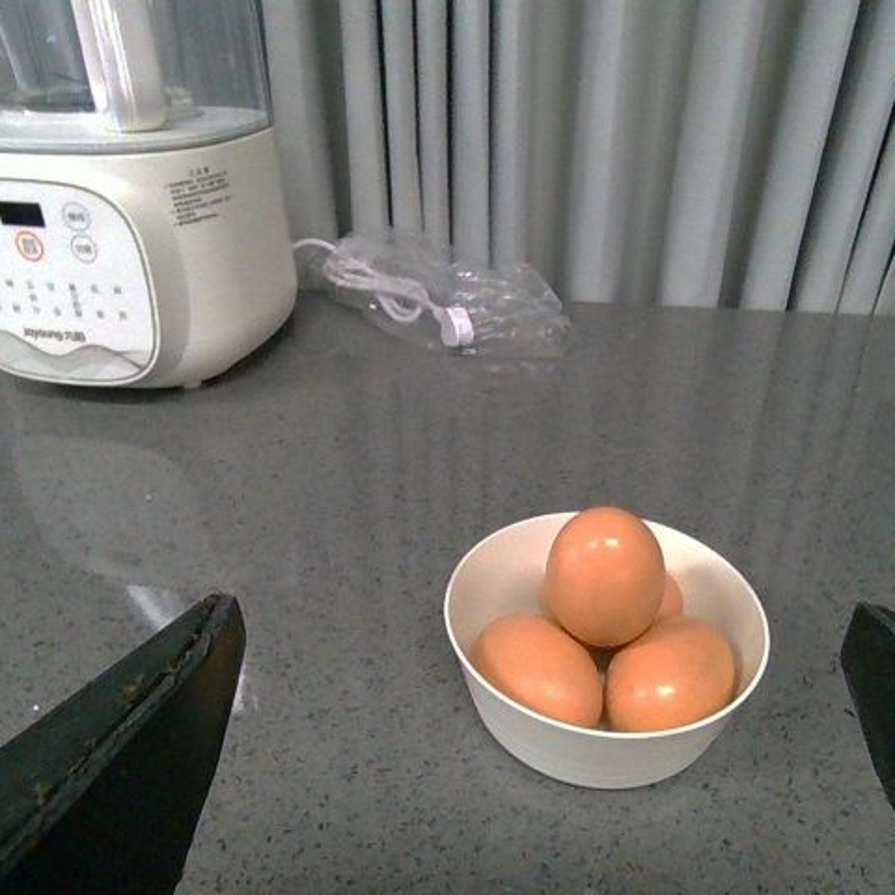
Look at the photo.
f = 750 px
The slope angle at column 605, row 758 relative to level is 75°.
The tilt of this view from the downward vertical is 59°.
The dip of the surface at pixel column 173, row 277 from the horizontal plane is 88°.
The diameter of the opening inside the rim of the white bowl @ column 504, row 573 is 11 centimetres.
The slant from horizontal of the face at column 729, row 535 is 0°.
